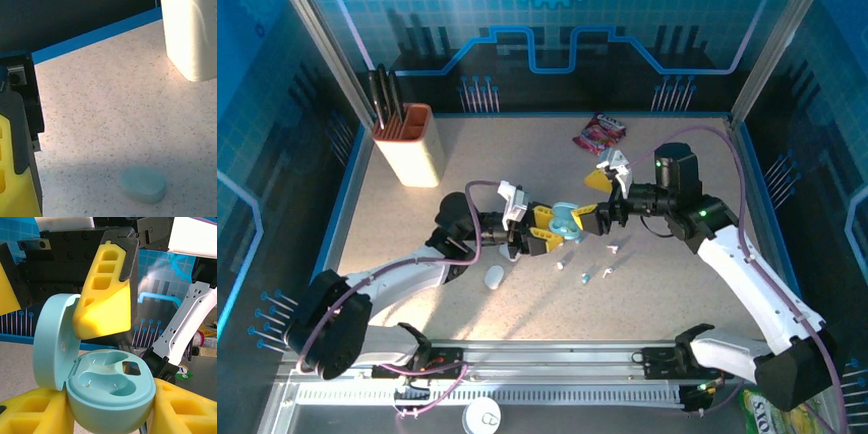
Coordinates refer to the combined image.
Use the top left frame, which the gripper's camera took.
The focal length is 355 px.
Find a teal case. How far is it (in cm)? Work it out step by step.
Position in the image: (144, 183)
Endpoints: (121, 182), (165, 186)
Span in the image = sqrt((165 - 121)^2 + (186 - 182)^2) = 44 px
Actual span: about 5.7 cm
Depth = focal length * actual span / span in the image = 355 * 5.7 / 44 = 46.0 cm
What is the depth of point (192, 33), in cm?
53.2
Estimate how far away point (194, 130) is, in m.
0.522
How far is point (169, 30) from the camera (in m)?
0.601
